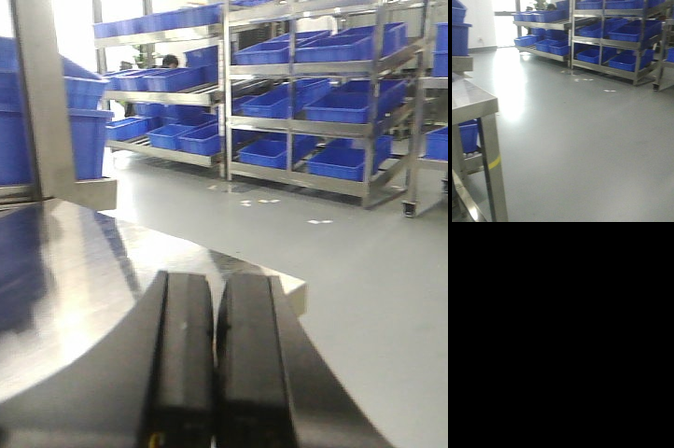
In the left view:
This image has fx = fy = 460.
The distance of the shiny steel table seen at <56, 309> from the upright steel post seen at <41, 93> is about 0.439 metres.
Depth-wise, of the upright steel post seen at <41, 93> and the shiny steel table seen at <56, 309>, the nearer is the shiny steel table.
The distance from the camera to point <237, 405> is 0.076 metres.
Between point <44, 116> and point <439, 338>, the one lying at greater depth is point <439, 338>.
